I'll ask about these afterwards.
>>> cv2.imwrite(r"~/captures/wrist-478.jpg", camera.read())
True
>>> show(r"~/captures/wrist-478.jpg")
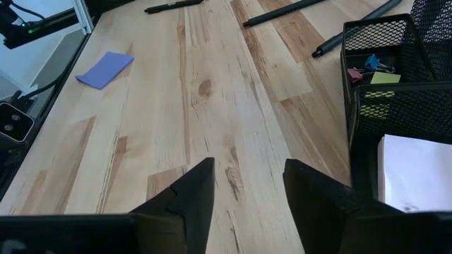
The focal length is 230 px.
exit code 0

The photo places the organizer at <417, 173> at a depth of 13.4 cm.
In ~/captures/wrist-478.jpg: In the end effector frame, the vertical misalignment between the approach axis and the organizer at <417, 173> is 1.6 cm down.
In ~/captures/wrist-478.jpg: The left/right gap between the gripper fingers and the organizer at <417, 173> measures 9.9 cm to the right.
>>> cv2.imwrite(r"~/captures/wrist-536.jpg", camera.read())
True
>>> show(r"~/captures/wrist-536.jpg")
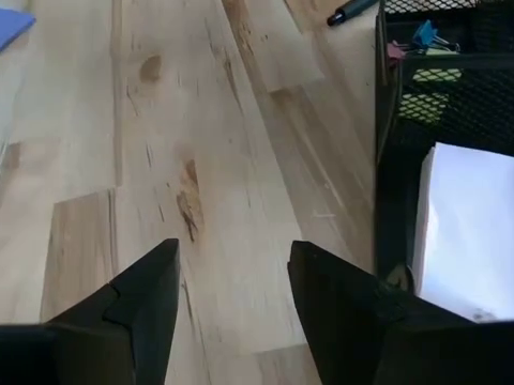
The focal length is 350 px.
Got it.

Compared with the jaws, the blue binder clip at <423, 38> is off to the right.
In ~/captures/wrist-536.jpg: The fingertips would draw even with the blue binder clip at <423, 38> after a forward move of 12.4 cm.
